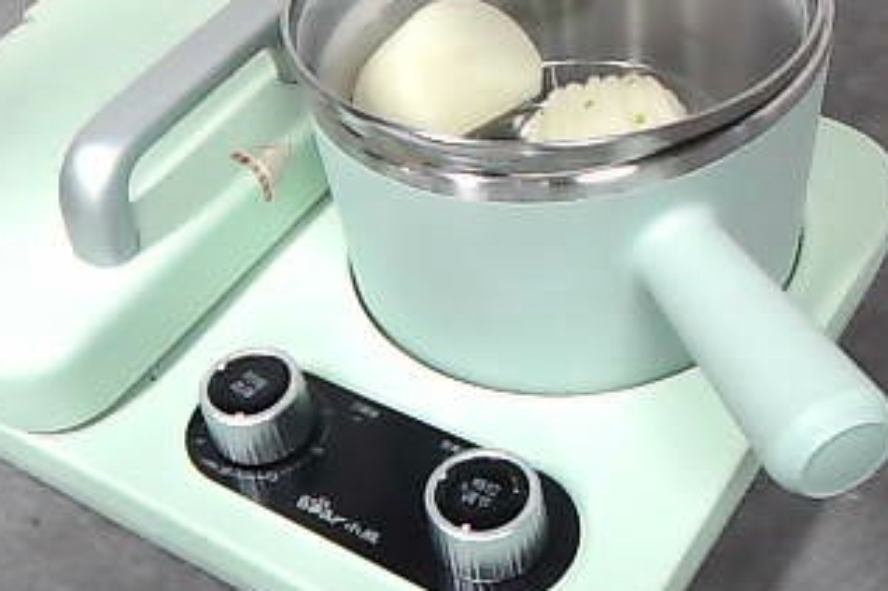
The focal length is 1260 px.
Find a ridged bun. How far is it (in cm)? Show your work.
Pixel: (606, 107)
Endpoints: (522, 125), (670, 92)
Apparent size = sqrt((670 - 522)^2 + (125 - 92)^2) = 152 px
Physical size: about 4.6 cm
Distance = focal length * physical size / apparent size = 1260 * 4.6 / 152 = 38.1 cm
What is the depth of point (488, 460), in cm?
35.6
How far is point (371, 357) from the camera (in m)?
0.416
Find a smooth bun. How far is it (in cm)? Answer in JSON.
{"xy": [449, 68], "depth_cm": 40.1}
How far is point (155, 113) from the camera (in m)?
0.411
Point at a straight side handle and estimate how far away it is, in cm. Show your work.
Pixel: (766, 359)
Endpoints: (640, 236), (869, 478)
Apparent size = sqrt((869 - 640)^2 + (478 - 236)^2) = 333 px
Physical size: about 8.8 cm
Distance = focal length * physical size / apparent size = 1260 * 8.8 / 333 = 33.3 cm
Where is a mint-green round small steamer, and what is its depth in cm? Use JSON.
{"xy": [584, 242], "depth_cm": 34.5}
